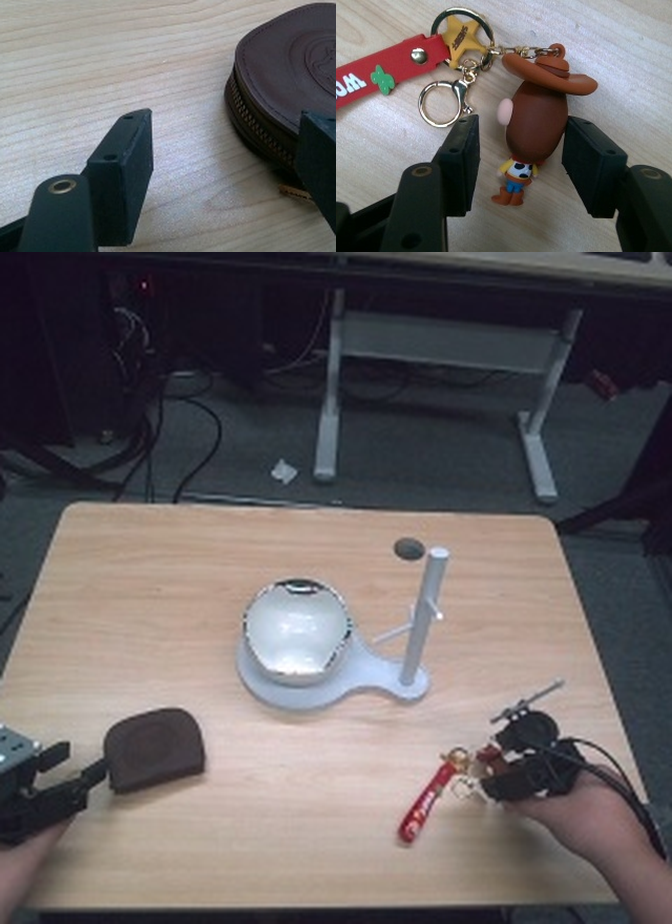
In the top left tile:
<question>Pick the farther one: pixel (x=177, y=233) or pixel (x=64, y=92).</question>
<answer>pixel (x=64, y=92)</answer>
<question>What distance is there between pixel (x=293, y=64) and pixel (x=64, y=92) in centimetres? Leave out the unit.</question>
<answer>10.8</answer>
<question>Between pixel (x=108, y=241) and pixel (x=289, y=110), what's the distance in centimetres? Leave out the unit.</question>
<answer>7.9</answer>
<question>Pixel (x=289, y=110) and pixel (x=28, y=154): which one is nearer to the camera?</question>
<answer>pixel (x=289, y=110)</answer>
<question>I'd like to know which is nearer the camera: pixel (x=293, y=64) or pixel (x=108, y=241).</question>
<answer>pixel (x=108, y=241)</answer>
<question>Depth of pixel (x=270, y=50) from the viewer in centimetres? Leave out the unit.</question>
<answer>12.9</answer>
<question>How long would a straight line from pixel (x=270, y=50) to pixel (x=177, y=233) be in centimetres? Leave out the unit.</question>
<answer>8.7</answer>
